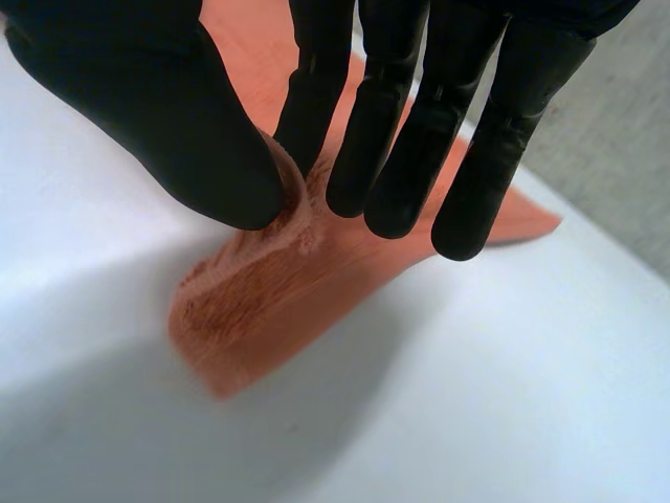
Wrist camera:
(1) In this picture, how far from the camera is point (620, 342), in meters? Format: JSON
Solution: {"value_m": 0.403}
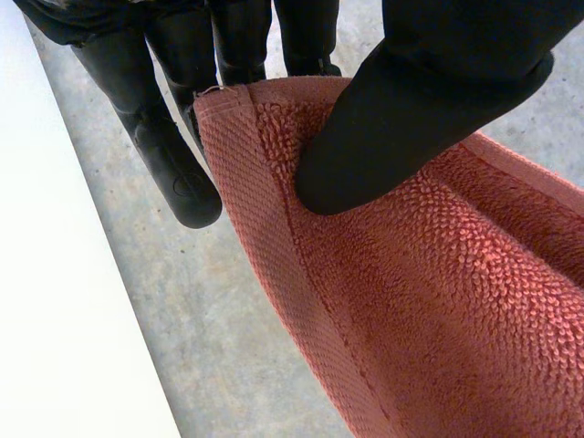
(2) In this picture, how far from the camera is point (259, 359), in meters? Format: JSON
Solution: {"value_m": 0.625}
